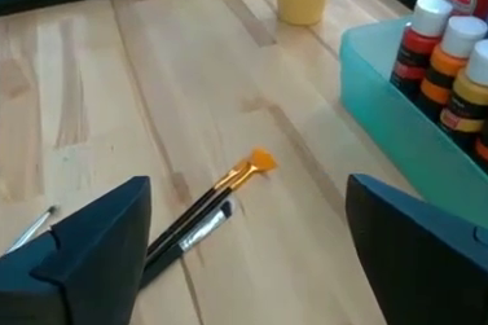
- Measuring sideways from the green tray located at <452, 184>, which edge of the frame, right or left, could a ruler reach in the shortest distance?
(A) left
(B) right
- B
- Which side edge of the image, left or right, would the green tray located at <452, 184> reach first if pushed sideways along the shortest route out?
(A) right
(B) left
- A
